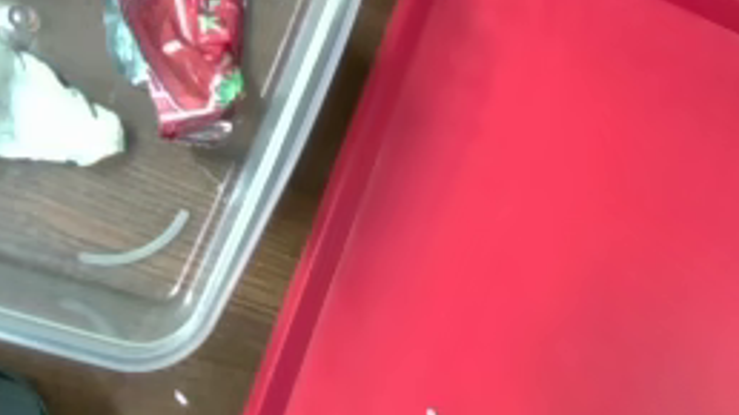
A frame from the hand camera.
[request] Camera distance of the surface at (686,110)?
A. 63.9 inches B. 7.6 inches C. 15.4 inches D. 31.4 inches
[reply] C
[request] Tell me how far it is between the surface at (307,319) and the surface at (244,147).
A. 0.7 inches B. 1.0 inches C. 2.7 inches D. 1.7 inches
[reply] C
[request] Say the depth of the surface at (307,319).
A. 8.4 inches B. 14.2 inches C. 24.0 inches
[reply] B
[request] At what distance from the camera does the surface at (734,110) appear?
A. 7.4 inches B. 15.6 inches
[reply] B
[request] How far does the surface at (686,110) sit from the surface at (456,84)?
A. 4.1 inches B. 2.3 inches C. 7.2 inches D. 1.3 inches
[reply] A
